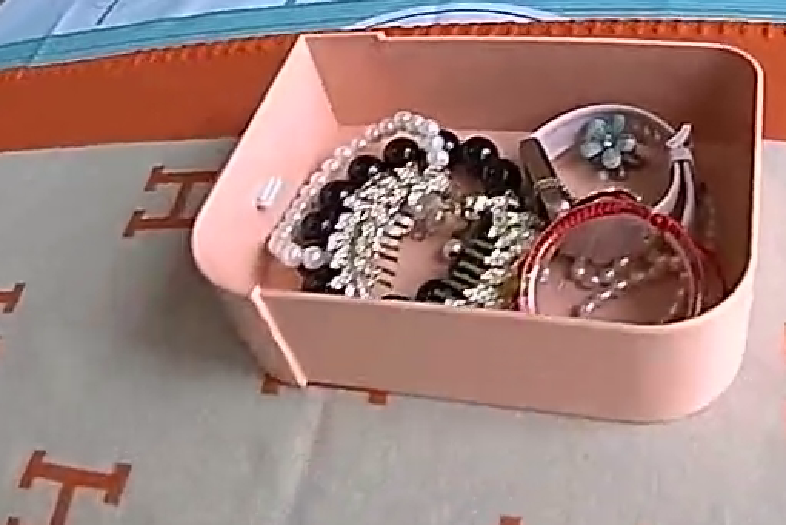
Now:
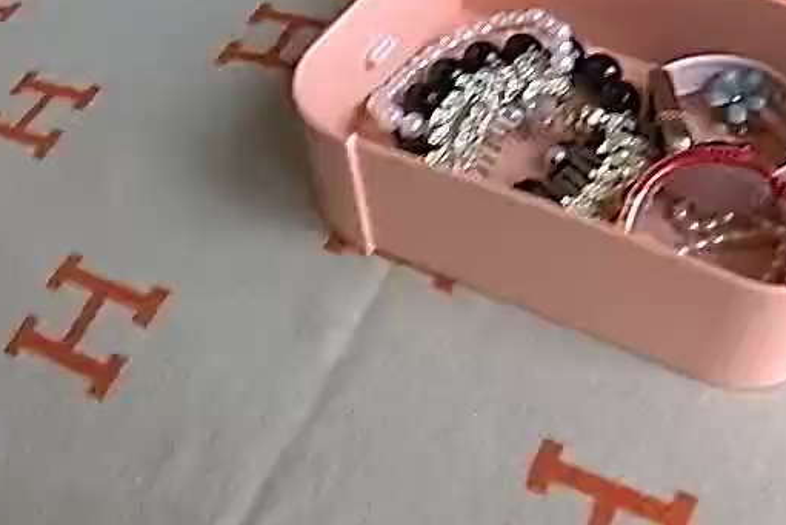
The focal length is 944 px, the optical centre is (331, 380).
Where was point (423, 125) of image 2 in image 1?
[323, 254]
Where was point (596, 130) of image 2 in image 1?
[482, 216]
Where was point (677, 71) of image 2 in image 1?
[546, 135]
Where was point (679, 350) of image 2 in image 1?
[605, 401]
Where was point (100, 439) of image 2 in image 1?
out of view
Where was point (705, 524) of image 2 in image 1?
out of view
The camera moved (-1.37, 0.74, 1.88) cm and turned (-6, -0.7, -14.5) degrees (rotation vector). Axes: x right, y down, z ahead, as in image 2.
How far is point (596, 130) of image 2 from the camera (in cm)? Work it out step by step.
Match in image 1: (482, 216)
Lens distortion: too large to triangulate
Depth: about 29.0 cm
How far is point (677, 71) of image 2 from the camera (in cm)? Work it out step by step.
Match in image 1: (546, 135)
Lens distortion: too large to triangulate
Depth: about 29.8 cm
